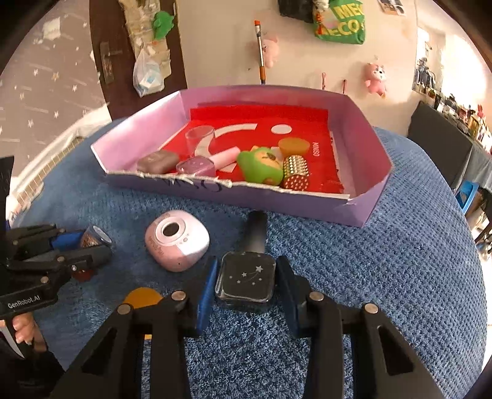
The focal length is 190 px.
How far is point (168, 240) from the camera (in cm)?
12.7
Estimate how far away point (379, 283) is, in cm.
11.2
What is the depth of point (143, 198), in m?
0.195
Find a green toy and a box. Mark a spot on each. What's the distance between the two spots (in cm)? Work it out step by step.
Green toy: at (258, 164), depth ≈ 16.4 cm
Box: at (364, 162), depth ≈ 15.7 cm
Gap in the image plane ≈ 10.8 cm
Depth gap = 16.4 - 15.7 = 0.7 cm
Straight-line distance = sqrt(gap in the image plane^2 + depth gap^2) = sqrt(10.8^2 + 0.7^2) = 10.8 cm
